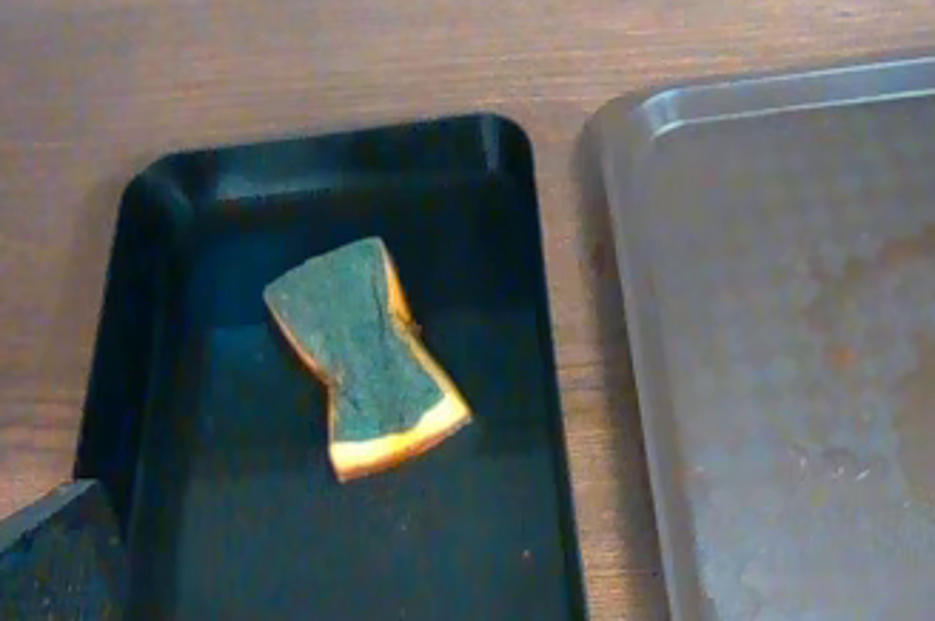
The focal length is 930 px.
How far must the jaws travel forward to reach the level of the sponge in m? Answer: 0.260 m along the approach axis.
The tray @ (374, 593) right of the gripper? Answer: no
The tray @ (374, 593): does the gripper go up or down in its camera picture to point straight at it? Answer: Down, in the camera frame.
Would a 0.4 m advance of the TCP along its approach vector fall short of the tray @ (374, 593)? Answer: no
